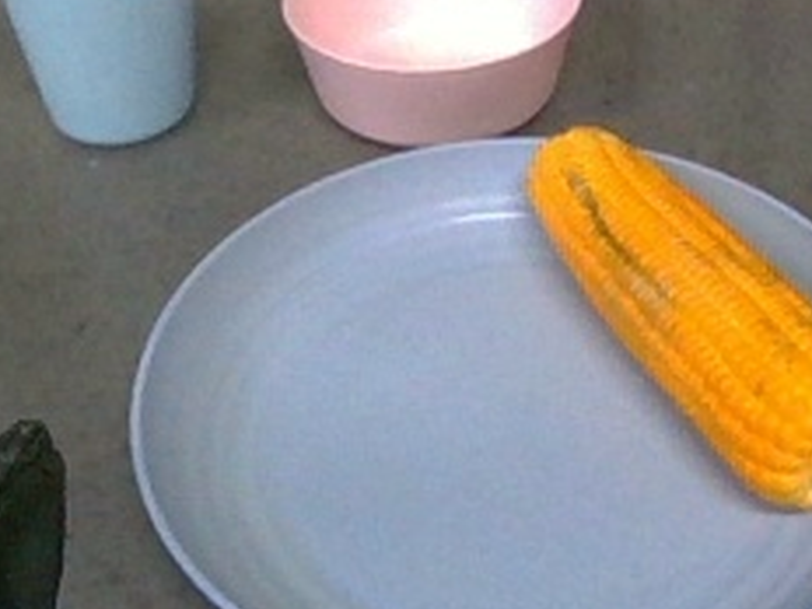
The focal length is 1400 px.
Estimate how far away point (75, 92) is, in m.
0.538
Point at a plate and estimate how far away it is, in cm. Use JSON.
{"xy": [404, 456], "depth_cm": 40.8}
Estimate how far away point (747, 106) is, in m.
0.577
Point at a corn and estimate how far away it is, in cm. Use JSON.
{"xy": [792, 404], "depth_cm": 37.1}
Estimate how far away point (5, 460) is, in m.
0.091
